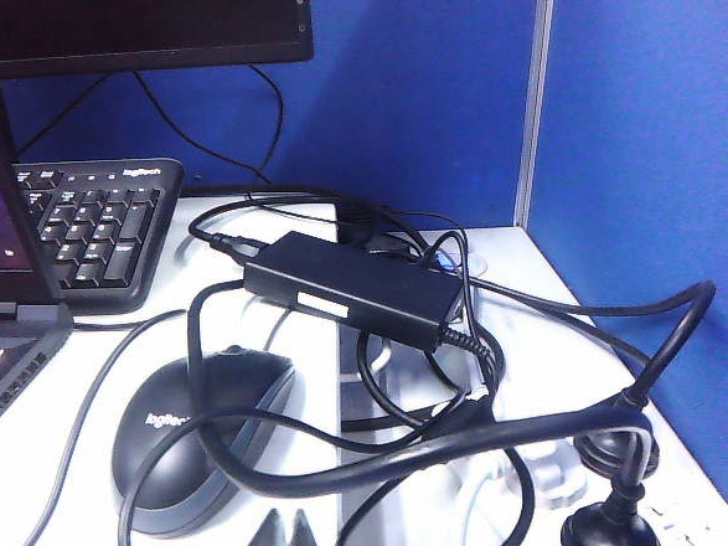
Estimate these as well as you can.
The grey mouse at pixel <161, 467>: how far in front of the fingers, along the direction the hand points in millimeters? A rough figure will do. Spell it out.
Eighty-two millimetres.
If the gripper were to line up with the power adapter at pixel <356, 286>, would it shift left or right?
Right.
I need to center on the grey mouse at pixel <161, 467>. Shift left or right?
Left.
